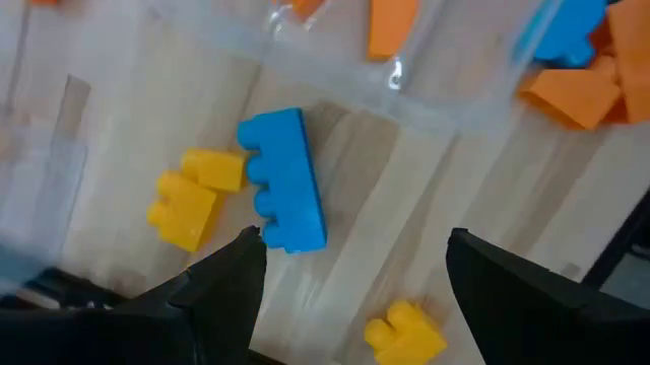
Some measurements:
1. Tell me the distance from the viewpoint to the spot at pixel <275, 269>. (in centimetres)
approximately 34.2 cm
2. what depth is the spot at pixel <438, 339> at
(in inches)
approximately 12.5 in
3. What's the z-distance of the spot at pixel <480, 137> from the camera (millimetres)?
approximately 302 mm
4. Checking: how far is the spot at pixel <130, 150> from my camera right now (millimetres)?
approximately 320 mm
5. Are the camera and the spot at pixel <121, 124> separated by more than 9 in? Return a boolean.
true
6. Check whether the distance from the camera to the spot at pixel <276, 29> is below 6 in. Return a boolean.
false
